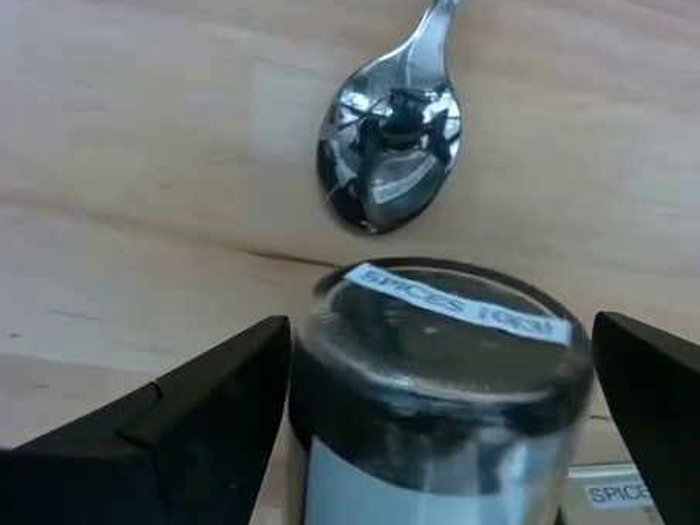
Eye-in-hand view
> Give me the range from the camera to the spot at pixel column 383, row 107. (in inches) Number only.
4.4
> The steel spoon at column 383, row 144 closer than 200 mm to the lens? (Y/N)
Y.
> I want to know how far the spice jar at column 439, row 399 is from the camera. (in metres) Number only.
0.074
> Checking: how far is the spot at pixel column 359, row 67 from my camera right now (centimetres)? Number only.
11.1
